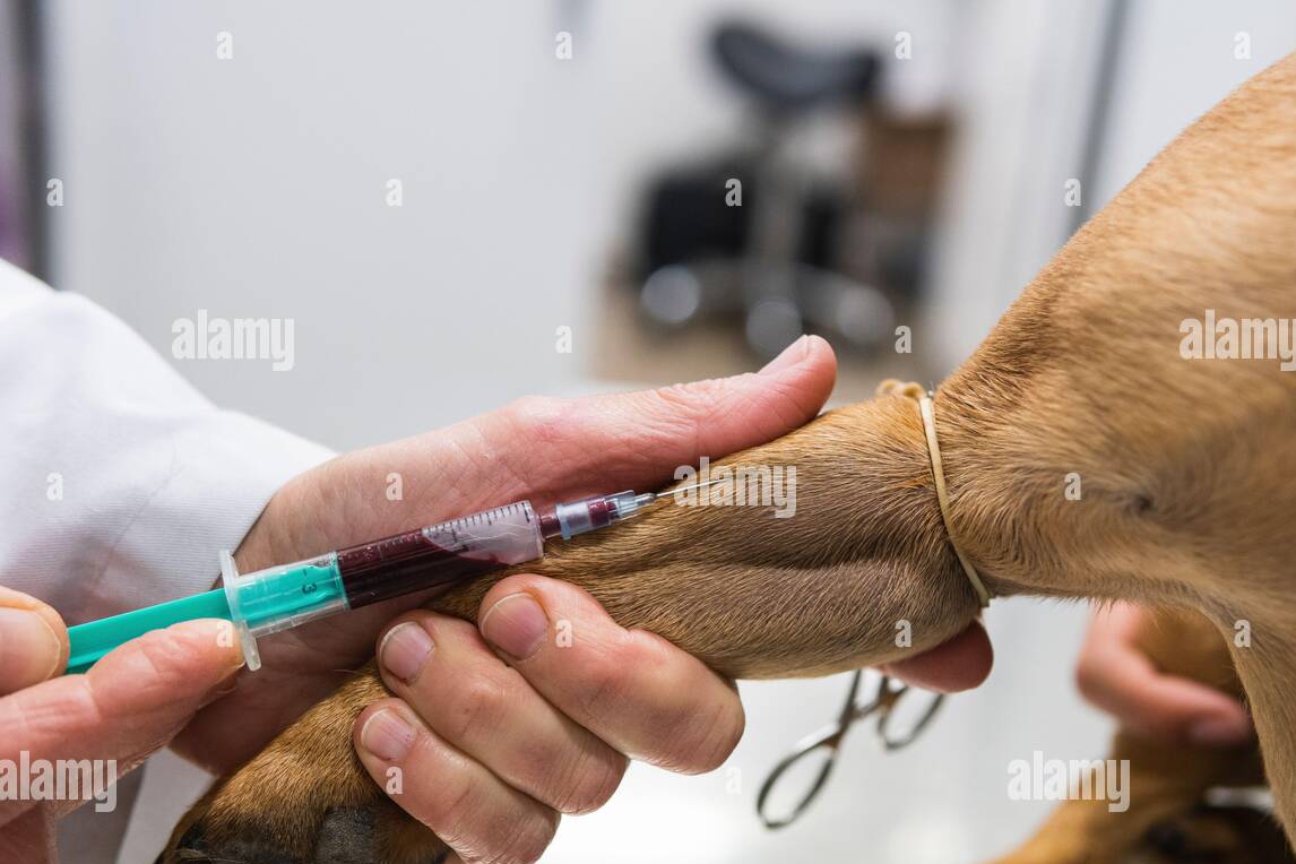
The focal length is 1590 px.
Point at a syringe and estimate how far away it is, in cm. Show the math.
Location: (362, 572)
Endpoints: (71, 644), (701, 484)
Apparent span = √((701 − 71)² + (644 − 484)²) = 650 px
Actual span ≈ 13.3 cm
Distance = focal length × actual span / apparent span = 1590 × 13.3 / 650 = 32.5 cm
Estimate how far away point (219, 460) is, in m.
0.36
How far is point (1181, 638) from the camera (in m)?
0.45
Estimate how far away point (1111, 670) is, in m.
0.46
